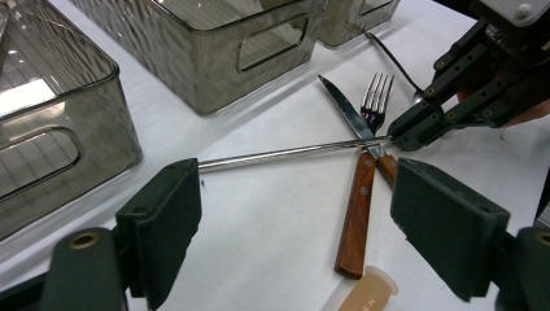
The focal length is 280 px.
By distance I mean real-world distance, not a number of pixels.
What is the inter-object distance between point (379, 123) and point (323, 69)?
0.295 feet

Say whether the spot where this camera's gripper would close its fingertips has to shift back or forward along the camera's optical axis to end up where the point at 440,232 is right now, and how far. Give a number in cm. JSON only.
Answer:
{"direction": "back", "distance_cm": 3.6}

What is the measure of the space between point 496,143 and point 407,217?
10.00 inches

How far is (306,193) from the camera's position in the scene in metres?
0.205

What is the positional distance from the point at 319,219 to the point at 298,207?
0.053ft

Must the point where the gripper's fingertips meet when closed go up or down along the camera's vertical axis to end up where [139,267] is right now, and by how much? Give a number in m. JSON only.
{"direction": "down", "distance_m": 0.019}

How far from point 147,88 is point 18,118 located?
13.3 cm

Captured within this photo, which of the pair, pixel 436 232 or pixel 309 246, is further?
pixel 309 246

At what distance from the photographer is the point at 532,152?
0.273 m

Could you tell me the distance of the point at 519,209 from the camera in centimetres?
22.7

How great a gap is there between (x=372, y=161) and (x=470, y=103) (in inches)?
3.08

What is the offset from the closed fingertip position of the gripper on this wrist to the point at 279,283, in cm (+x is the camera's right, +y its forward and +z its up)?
(-0.7, 5.2, -6.7)

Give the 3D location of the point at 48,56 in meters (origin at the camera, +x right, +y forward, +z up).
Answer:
(-0.200, 0.247, 0.089)

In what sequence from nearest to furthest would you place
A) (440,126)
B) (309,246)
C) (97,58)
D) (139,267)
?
(139,267) → (97,58) → (309,246) → (440,126)

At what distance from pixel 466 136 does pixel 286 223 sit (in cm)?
20.8

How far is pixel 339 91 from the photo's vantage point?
0.270 m

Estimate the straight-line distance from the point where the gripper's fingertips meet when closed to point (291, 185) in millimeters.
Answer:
95

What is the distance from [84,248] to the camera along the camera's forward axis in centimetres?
5.9

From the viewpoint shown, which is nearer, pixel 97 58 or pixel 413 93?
pixel 97 58

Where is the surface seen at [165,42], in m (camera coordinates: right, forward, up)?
(-0.081, 0.208, 0.085)

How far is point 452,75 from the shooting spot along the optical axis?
21.5 cm

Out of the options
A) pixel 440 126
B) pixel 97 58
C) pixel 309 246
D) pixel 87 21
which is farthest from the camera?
pixel 87 21

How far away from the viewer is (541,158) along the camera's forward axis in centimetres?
27.0

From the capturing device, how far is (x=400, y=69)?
308 mm

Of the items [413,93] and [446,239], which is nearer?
[446,239]

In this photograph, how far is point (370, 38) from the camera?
1.176ft

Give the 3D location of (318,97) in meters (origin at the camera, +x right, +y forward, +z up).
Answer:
(0.042, 0.274, 0.057)
